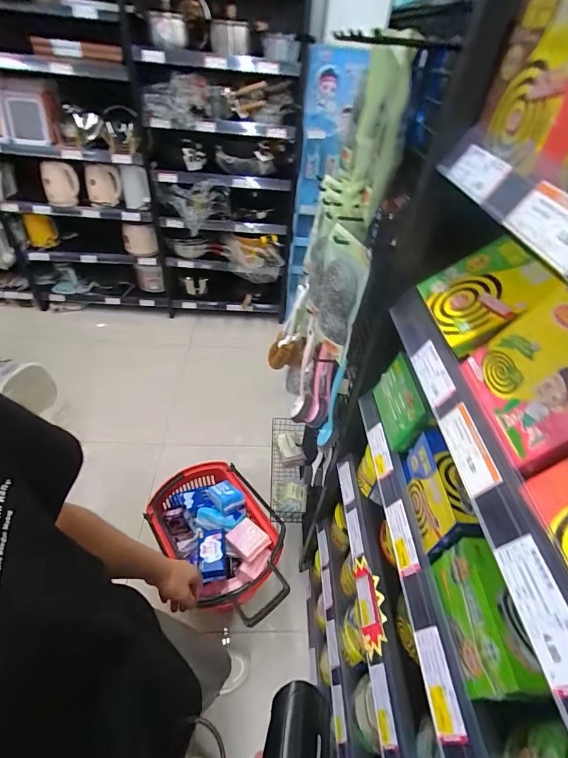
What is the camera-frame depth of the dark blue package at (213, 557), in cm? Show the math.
Opposite edges: (210, 532), (212, 581)
Physical size across the line of sight ≈ 16.4 cm
Size in the image = √((212 - 210)² + (581 - 532)²) = 49 px
Focal length ≈ 360 px
Depth = focal length · physical size / size in the image = 360 · 16.4 / 49 = 120.5 cm
